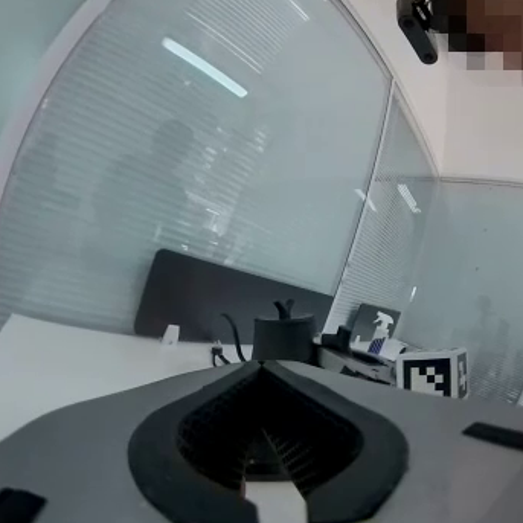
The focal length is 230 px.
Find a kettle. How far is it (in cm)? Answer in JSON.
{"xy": [285, 331], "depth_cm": 33.2}
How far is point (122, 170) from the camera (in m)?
0.484
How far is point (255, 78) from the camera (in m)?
0.633
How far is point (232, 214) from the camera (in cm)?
68.3
